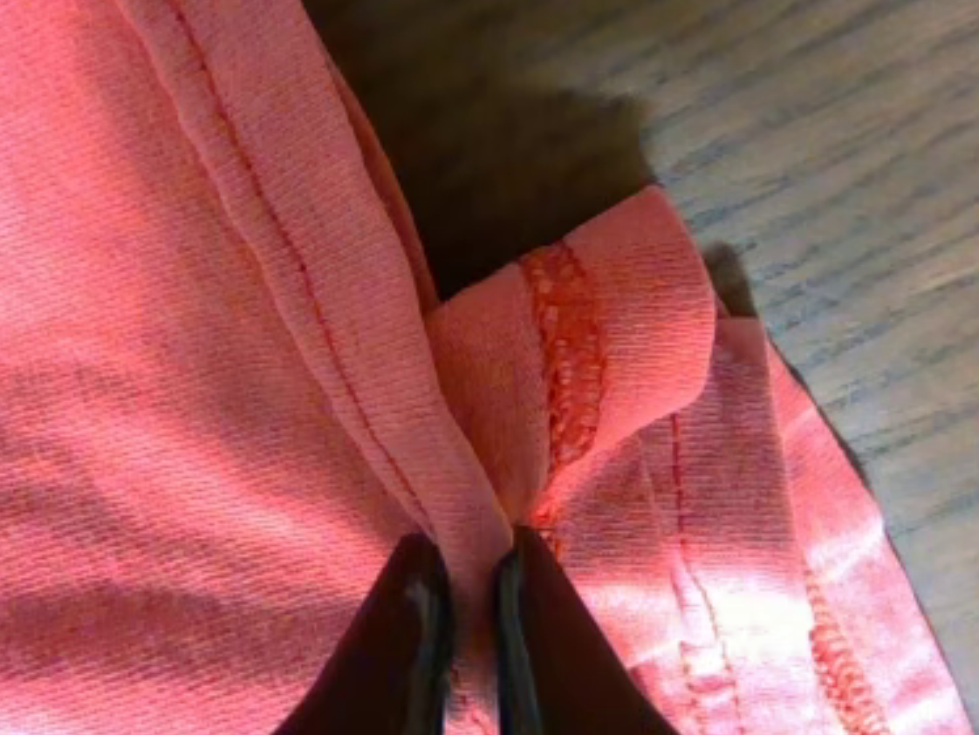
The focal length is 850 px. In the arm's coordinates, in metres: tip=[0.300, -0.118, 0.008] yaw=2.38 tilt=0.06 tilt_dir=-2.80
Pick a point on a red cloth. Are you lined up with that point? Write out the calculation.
Red cloth: pixel (66, 391)
Going straight down, the gripper lands at: (461, 598)
Offset right in the image ≈ -0.048 m
Offset up in the image ≈ 0.017 m
Image right, in the arm's axes = (cos(yaw), sin(yaw)) = (cos(2.38), sin(2.38)) = (-0.724, 0.690)
Image up, in the arm's axes = (-sin(yaw), cos(yaw)) = (-0.690, -0.724)
Move = offset right × image right + offset up × image up = -0.048 × (-0.724, 0.690) + 0.017 × (-0.690, -0.724) = (0.023, -0.045) m
New position = tip + move = (0.300, -0.118) + (0.023, -0.045) = (0.323, -0.163) m
Length of the move = √(0.023² + (-0.045)²) = 0.051 m
Lined up (within 0.02 m)? 0.051 ≥ 0.02, so no
